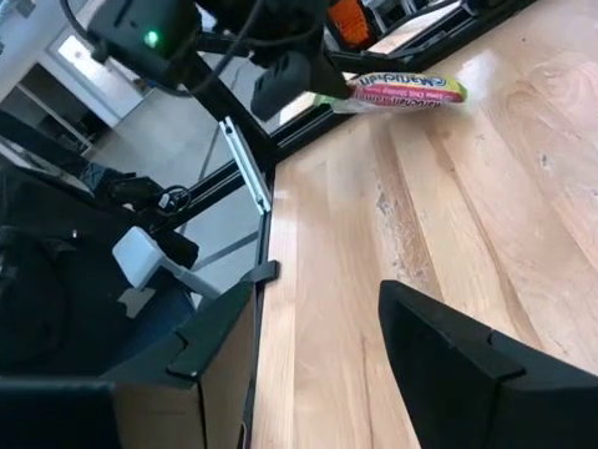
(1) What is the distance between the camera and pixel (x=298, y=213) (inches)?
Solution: 20.2 inches
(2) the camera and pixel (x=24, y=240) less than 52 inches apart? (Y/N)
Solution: Y
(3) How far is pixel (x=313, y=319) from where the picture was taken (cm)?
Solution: 38.1 centimetres
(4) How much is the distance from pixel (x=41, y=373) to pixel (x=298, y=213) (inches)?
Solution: 40.1 inches
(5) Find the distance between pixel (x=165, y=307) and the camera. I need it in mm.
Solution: 1201 millimetres
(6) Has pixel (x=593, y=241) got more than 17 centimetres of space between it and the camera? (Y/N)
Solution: Y
